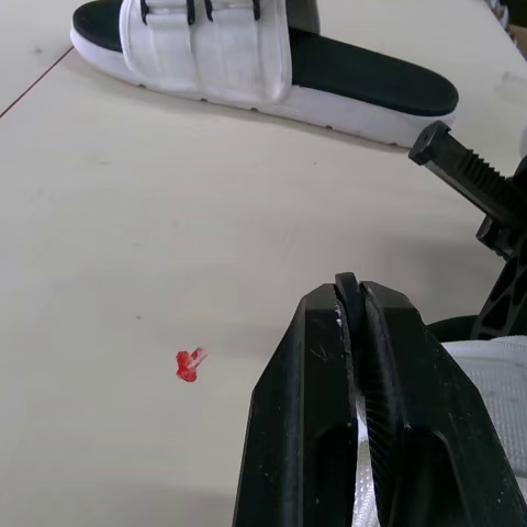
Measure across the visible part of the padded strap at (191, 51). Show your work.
Physical size ≈ 10.2 cm
Opposite edges: (123, 51), (289, 51)
Size in the image = 289 − 123 = 166 px
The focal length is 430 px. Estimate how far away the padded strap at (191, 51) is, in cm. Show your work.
Depth = focal length × physical size / size in the image = 430 × 10.2 / 166 = 26.4 cm
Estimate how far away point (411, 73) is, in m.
0.30
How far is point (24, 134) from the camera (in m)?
0.23
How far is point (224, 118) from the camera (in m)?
0.28
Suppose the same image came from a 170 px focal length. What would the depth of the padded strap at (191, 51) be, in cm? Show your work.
Depth = focal length × physical size / size in the image = 170 × 10.2 / 166 = 10.4 cm
